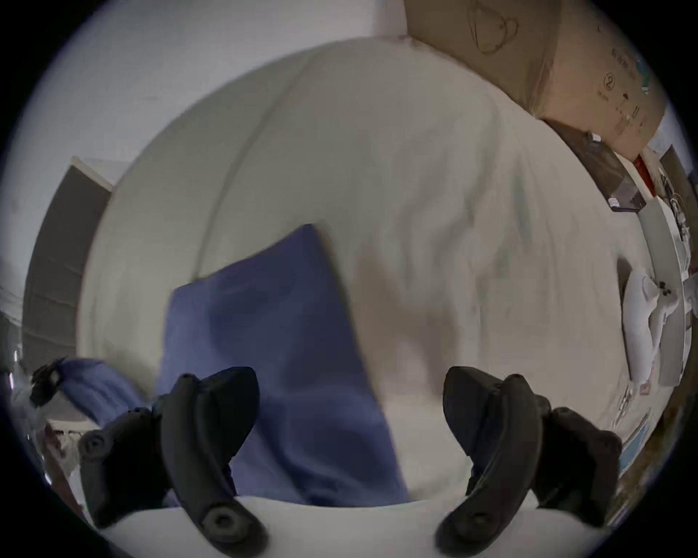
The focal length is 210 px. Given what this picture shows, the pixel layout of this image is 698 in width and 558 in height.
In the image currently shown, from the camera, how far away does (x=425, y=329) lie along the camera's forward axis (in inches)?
4.01

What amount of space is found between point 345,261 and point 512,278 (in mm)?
104

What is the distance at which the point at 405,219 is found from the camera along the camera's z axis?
121mm

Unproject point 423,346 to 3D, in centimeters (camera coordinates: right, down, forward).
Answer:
(3.9, 3.5, 10.0)

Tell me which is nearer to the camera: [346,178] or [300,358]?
[300,358]

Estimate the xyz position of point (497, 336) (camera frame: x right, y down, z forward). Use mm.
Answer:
(82, 32, 93)

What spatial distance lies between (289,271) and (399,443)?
120mm

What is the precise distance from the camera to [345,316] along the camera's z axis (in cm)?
11.3

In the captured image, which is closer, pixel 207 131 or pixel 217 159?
pixel 217 159

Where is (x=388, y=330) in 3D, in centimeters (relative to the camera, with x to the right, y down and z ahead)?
(2.1, 2.7, 10.5)

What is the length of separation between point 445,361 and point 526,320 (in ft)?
0.190

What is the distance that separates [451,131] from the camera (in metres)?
0.138

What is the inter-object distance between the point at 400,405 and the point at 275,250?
121mm

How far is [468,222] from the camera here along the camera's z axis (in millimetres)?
114

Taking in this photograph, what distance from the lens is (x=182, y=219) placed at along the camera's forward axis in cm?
17.0

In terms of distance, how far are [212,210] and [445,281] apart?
0.201 meters

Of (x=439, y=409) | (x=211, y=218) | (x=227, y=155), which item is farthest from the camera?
(x=227, y=155)

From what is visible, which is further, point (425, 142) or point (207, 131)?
point (207, 131)

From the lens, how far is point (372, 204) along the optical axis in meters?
0.128

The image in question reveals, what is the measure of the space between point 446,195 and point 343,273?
0.284 ft

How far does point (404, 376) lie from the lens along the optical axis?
0.318ft

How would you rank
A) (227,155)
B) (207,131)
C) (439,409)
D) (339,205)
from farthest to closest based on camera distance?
(207,131) → (227,155) → (339,205) → (439,409)

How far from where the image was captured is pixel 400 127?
14.8cm
